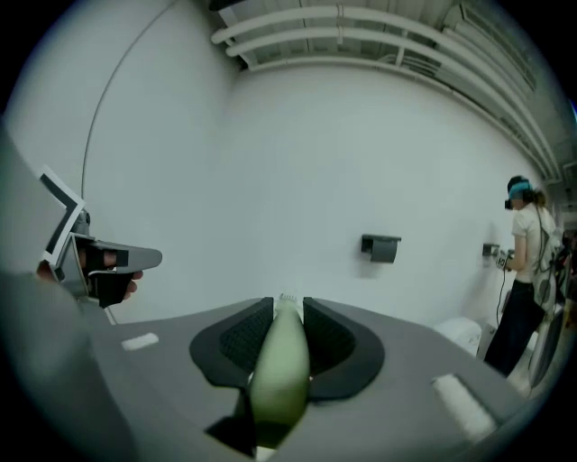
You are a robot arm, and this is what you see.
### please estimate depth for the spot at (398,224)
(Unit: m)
0.634

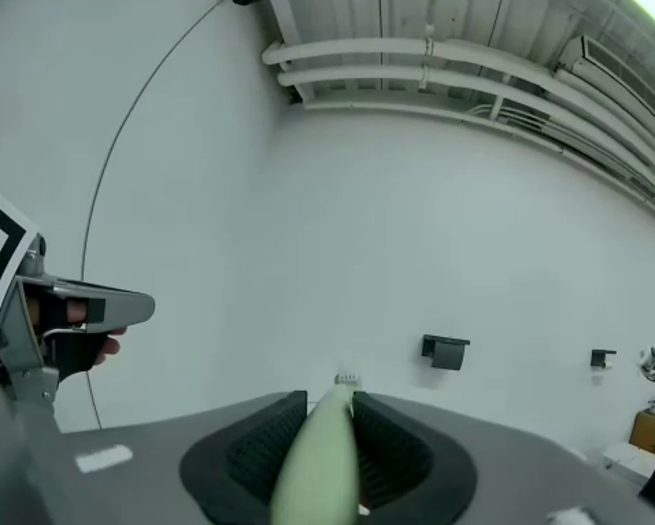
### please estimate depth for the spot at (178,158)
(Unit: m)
0.695

